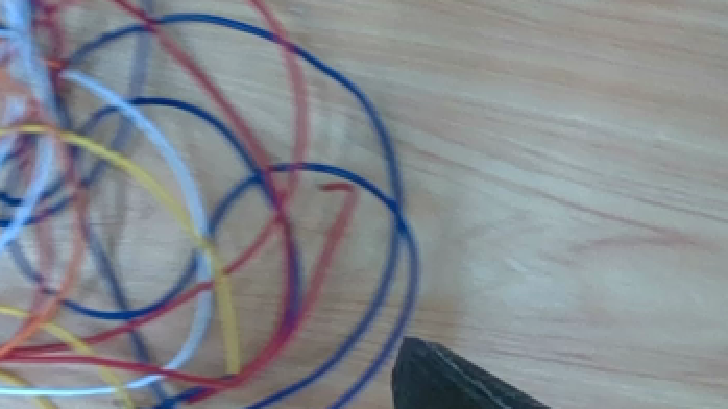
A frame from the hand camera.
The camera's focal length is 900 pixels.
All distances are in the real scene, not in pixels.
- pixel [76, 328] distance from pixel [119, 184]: 4.1 cm
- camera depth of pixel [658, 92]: 23.5 cm
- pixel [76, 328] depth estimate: 23.3 cm
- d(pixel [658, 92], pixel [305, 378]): 10.9 cm
